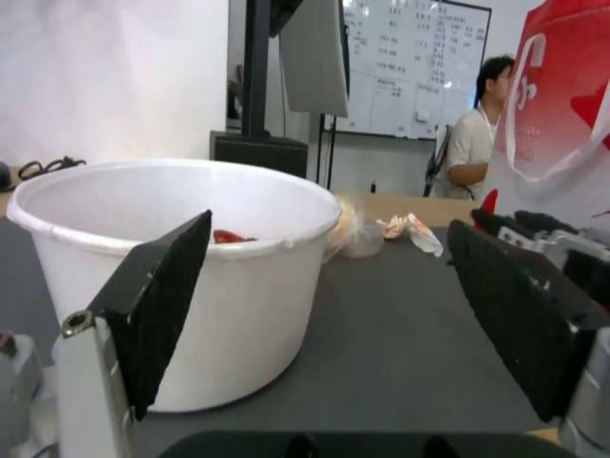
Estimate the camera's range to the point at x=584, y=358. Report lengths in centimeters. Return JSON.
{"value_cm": 7.5}
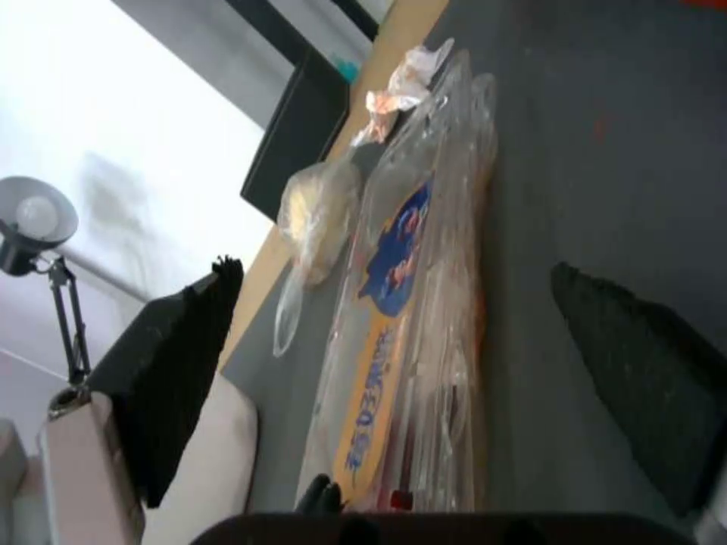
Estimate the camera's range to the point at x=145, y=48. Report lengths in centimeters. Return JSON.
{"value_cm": 67.6}
